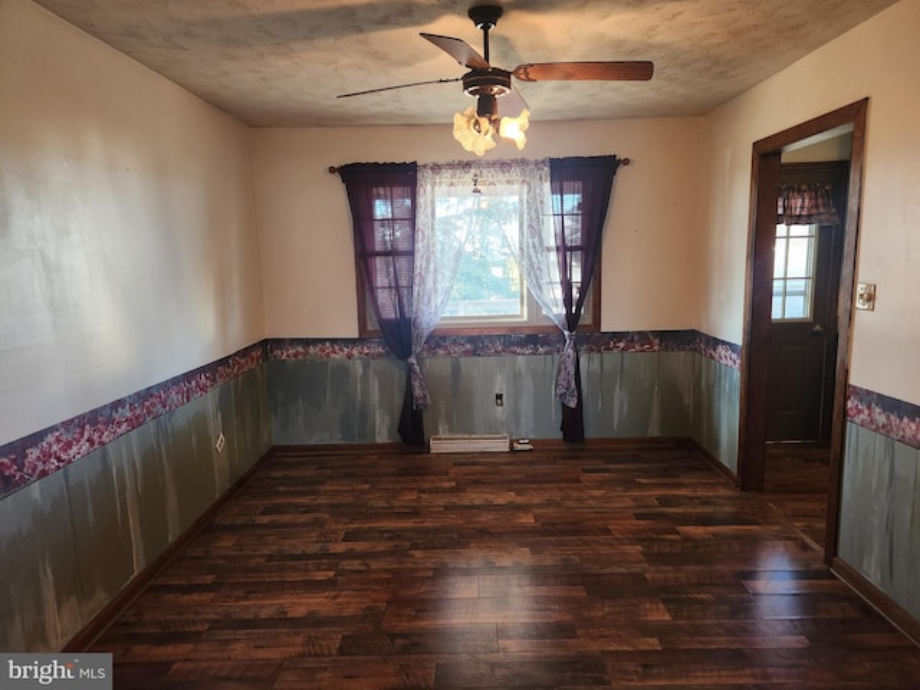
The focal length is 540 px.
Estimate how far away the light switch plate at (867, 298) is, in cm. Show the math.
Opposite edges: (865, 282), (865, 311)
True size ~ 12.2 cm
Size in the image = 311 - 282 = 29 px
Depth = focal length * true size / size in the image = 540 * 12.2 / 29 = 227.2 cm
